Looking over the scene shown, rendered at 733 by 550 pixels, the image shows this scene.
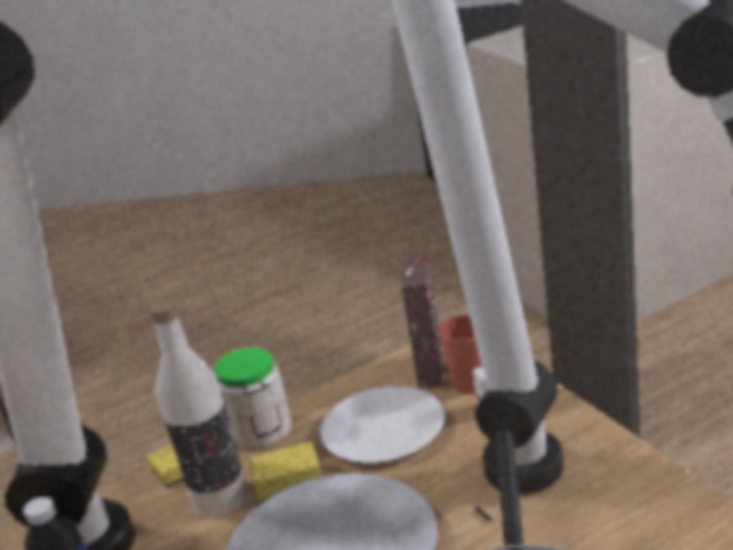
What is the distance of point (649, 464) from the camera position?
1.421 metres

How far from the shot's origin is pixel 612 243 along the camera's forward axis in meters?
2.538

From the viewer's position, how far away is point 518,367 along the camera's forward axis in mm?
1347

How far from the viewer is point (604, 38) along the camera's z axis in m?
2.305

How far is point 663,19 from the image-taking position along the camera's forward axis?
1.067 meters

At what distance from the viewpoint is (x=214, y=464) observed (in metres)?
1.445

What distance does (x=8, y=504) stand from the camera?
4.493ft

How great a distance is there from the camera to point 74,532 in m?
1.331

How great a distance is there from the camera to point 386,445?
5.077ft

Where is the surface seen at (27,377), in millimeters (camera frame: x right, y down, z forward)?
(-376, 116, 1298)

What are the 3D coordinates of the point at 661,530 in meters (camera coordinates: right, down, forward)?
(0.359, 0.311, 1.310)

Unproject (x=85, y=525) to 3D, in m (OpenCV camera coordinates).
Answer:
(-0.345, 0.311, 1.413)
